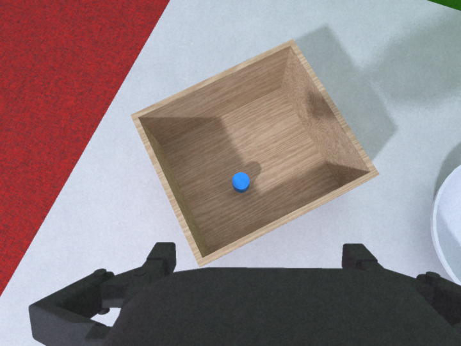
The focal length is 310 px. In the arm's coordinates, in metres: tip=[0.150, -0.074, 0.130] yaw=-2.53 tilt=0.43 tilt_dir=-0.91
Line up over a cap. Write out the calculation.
Cap: pixel (241, 182)
Spot straight below the gripper: (250, 250)
Offset right in the picture ≈ -0.009 m
Offset up in the picture ≈ 0.070 m
Picture right, in the arm's axes = (cos(yaw), sin(yaw)) = (cos(-2.53), sin(-2.53)) = (-0.819, -0.574)
Picture up, in the arm's axes = (-sin(yaw), cos(yaw)) = (0.574, -0.819)
Move = offset right * picture right + offset up * picture up = -0.009 * (-0.819, -0.574) + 0.070 * (0.574, -0.819) = (0.048, -0.052) m
Goal = tip + move = (0.150, -0.074) + (0.048, -0.052) = (0.198, -0.126) m
Length of the move = sqrt(0.048^2 + (-0.052)^2) = 0.071 m
Lined up to begin with (within 0.02 m)? 0.071 >= 0.02, so no
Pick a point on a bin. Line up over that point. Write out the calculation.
Bin: pixel (257, 138)
Spot straight below the gripper: (250, 250)
Offset right in the picture ≈ 0.009 m
Offset up in the picture ≈ 0.127 m
Picture right, in the arm's axes = (cos(yaw), sin(yaw)) = (cos(-2.53), sin(-2.53)) = (-0.819, -0.574)
Picture up, in the arm's axes = (-sin(yaw), cos(yaw)) = (0.574, -0.819)
Move = offset right * picture right + offset up * picture up = 0.009 * (-0.819, -0.574) + 0.127 * (0.574, -0.819) = (0.066, -0.109) m
Goal = tip + move = (0.150, -0.074) + (0.066, -0.109) = (0.216, -0.183) m
Length of the move = sqrt(0.066^2 + (-0.109)^2) = 0.127 m
Lined up to begin with (within 0.02 m)? 0.127 >= 0.02, so no
